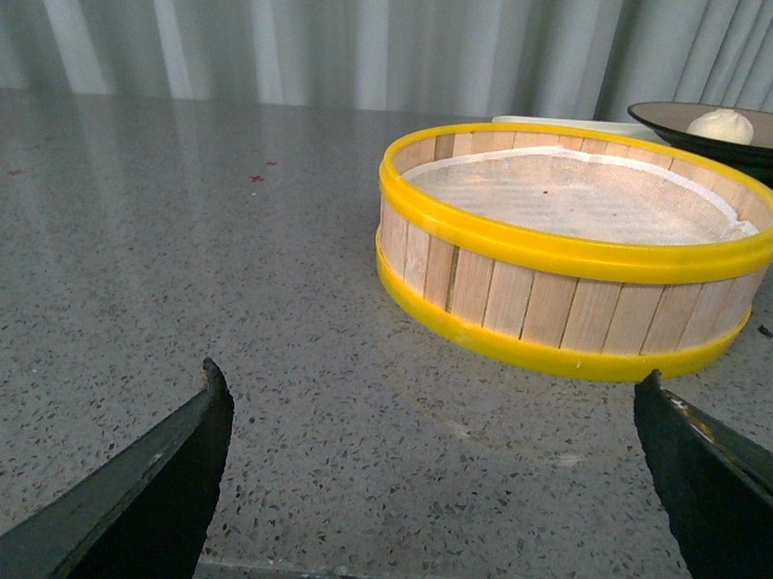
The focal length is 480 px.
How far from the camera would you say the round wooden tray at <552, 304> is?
20.6 cm
